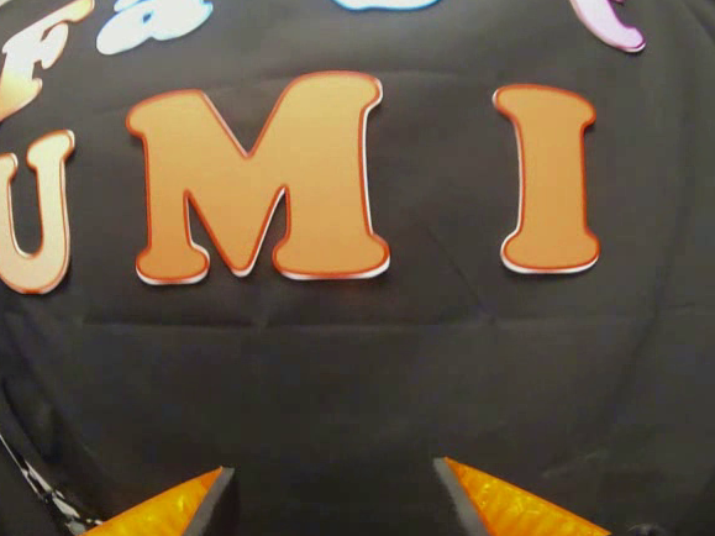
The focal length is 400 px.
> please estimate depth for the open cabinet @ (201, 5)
I don't see the open cabinet anywhere in the frame.
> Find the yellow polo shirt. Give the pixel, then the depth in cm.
The camera can't see the yellow polo shirt from here.
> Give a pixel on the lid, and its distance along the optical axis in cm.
This photo doesn't show any lid.
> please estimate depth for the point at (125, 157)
51.6 cm
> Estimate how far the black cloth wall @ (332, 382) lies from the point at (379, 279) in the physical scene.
17.8 cm
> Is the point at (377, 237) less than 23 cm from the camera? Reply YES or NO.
NO
